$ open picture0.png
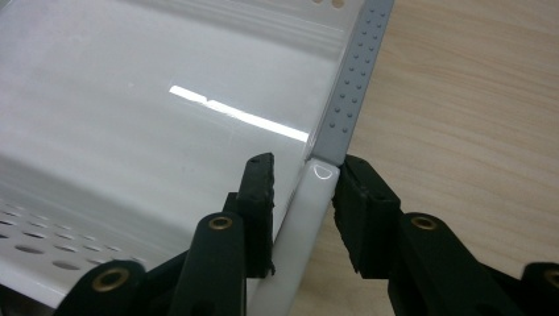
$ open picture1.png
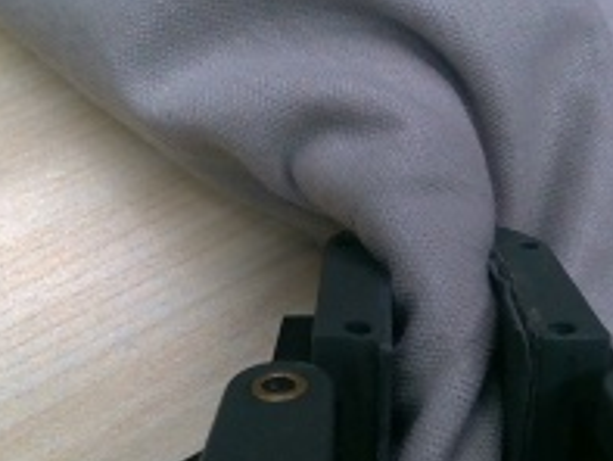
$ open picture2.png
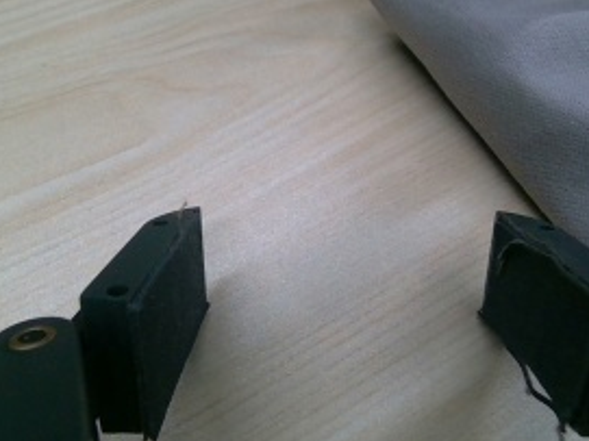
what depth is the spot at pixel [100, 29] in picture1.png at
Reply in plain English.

Looks like 87 millimeters.

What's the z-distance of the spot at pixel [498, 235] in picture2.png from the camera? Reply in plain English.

88 millimeters from the camera.

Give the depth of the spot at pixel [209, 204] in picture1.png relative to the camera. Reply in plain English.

The spot at pixel [209, 204] in picture1.png sits about 120 millimeters away.

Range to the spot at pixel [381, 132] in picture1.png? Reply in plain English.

Somewhere near 83 millimeters.

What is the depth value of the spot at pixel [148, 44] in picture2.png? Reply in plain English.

The camera is 150 millimeters from the spot at pixel [148, 44] in picture2.png.

